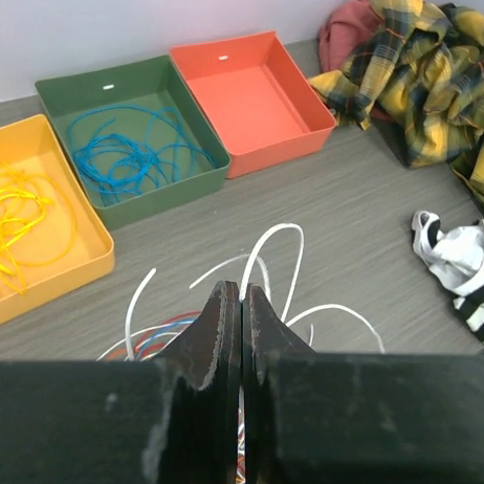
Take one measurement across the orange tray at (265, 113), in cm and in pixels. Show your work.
True size ≈ 20.8 cm
Opposite edges: (229, 39), (286, 160)
Size in the image = sqrt((286 - 229)^2 + (160 - 39)^2) = 134 px
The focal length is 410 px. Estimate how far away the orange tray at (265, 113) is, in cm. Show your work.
Distance from the camera = focal length * true size / size in the image = 410 * 20.8 / 134 = 63.6 cm
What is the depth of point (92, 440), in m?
0.030
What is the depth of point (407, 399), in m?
0.032
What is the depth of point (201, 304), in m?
0.496
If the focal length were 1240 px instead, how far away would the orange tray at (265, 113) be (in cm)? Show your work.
Distance from the camera = focal length * true size / size in the image = 1240 * 20.8 / 134 = 192.5 cm
